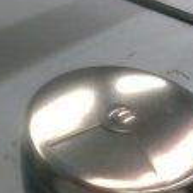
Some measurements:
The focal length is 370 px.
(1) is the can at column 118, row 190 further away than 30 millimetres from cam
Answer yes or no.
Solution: yes
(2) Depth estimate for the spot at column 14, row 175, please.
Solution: Looks like 16.1 centimetres.
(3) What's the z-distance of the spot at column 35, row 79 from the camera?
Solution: 22.2 centimetres or so.
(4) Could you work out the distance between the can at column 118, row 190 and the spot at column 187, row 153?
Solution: Straight line: 1.3 centimetres.
